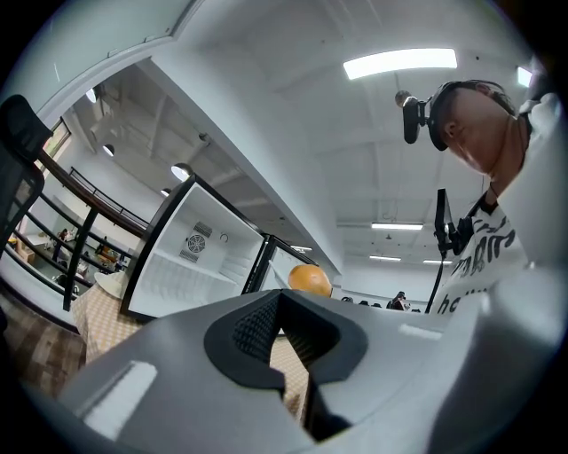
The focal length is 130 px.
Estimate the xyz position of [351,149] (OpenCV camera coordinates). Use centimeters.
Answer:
(134.6, -152.4, 229.2)

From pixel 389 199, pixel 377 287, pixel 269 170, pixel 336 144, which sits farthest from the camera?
pixel 377 287

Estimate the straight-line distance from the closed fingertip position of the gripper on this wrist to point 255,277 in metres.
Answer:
0.468

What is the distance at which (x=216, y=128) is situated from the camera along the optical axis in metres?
1.096

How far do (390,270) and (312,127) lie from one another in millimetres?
6300

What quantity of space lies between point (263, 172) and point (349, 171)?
2.167 m

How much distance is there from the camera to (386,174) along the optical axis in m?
2.393

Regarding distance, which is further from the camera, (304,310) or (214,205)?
(214,205)

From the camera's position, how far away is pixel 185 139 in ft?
9.035

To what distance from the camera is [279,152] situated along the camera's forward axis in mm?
1893

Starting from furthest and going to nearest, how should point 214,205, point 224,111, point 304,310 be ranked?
1. point 224,111
2. point 214,205
3. point 304,310

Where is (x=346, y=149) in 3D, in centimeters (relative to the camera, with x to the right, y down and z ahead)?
(126.9, -153.8, 233.5)

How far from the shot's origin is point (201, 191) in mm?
377

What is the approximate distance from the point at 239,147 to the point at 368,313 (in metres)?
1.648

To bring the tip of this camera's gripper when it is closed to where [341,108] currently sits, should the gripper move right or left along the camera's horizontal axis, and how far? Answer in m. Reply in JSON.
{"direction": "right", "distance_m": 0.946}

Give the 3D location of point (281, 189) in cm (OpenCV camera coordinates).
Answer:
(-2.4, -54.8, 196.9)

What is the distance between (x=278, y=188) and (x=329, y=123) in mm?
1593

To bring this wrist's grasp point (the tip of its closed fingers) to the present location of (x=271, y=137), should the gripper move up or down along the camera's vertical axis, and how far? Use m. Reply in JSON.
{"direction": "up", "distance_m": 1.338}

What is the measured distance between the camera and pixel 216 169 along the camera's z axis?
364.6 cm

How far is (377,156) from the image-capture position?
2.165 metres

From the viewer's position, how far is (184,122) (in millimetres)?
2281

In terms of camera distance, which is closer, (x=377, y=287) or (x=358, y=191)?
(x=358, y=191)

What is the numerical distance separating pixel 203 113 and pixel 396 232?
5.491 m

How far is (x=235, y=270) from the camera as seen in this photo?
1.894 feet

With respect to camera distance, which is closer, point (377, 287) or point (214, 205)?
point (214, 205)

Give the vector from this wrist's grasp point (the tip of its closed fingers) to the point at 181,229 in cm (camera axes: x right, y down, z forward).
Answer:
(-43.3, -3.9, 37.2)

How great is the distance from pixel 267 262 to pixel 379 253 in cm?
635.3
